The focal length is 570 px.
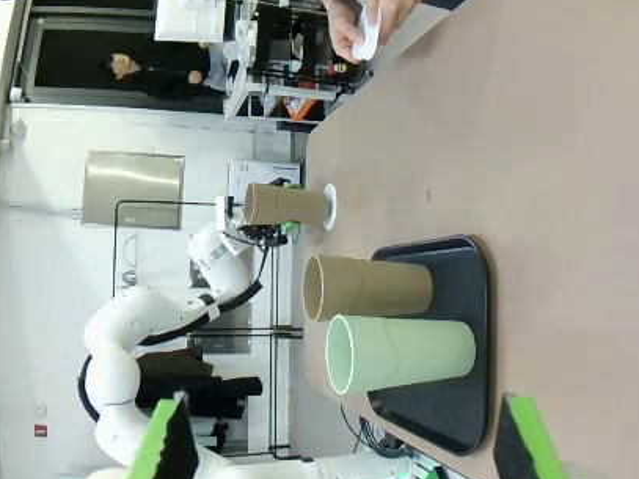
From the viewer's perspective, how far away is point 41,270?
164.71 inches

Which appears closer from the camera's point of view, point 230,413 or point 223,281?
point 223,281

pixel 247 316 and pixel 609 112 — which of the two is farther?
pixel 247 316

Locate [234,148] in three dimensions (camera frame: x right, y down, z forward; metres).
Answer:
(-0.713, -0.769, 4.682)

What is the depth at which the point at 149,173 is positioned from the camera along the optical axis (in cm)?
448.3

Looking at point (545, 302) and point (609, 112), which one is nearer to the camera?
point (609, 112)

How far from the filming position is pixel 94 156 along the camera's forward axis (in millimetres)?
4379

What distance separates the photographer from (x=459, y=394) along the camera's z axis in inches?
25.86

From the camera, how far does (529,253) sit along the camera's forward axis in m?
0.551

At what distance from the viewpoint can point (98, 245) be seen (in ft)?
14.167

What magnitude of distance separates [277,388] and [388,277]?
4066 mm

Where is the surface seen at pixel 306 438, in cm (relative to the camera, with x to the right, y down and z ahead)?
(-9.5, 154.1, 418.1)

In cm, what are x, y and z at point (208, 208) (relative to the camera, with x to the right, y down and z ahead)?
(-91.6, -26.0, 458.1)

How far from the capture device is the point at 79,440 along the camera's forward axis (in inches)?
162.63

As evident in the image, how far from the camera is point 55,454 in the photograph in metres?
4.068

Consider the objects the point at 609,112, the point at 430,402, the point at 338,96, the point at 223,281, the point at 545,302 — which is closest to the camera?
the point at 609,112

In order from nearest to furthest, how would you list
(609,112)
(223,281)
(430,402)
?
(609,112) < (430,402) < (223,281)

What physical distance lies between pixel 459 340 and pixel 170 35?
3.098m

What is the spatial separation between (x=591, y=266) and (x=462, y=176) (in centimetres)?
24.9

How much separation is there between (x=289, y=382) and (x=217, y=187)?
1.729 meters

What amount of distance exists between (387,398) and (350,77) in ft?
9.117

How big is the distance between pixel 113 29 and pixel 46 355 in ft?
9.348

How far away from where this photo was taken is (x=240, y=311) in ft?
14.933
